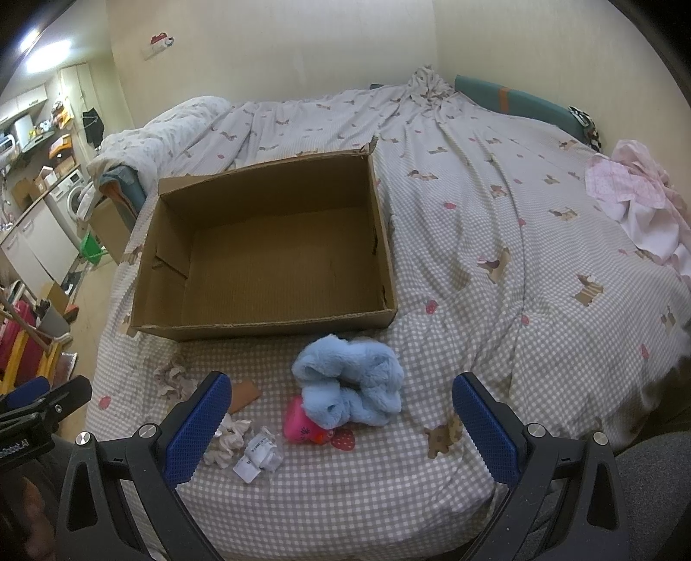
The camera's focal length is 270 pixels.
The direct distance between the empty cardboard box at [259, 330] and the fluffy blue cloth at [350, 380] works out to 9.7 cm.
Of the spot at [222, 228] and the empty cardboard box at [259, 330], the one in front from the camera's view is the empty cardboard box at [259, 330].
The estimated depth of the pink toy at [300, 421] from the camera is 20.3 cm.
